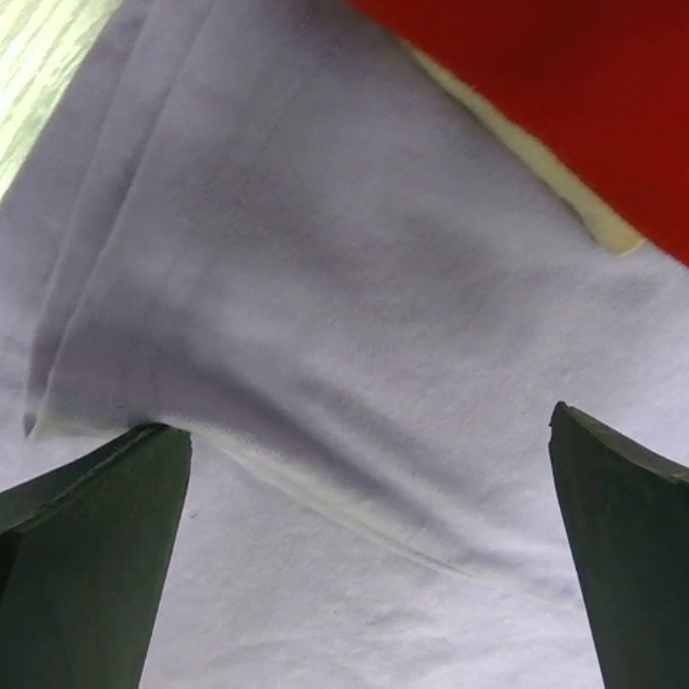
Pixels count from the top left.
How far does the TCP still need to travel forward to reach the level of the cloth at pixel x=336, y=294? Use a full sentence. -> Ignoring sideways offset, the cloth at pixel x=336, y=294 is ahead of the fingertips along the approach axis by 0.022 m.
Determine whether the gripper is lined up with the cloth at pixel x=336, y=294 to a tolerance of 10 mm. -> No.
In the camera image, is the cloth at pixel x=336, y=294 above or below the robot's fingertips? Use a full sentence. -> The cloth at pixel x=336, y=294 appears above the robot's fingertips in the camera image.
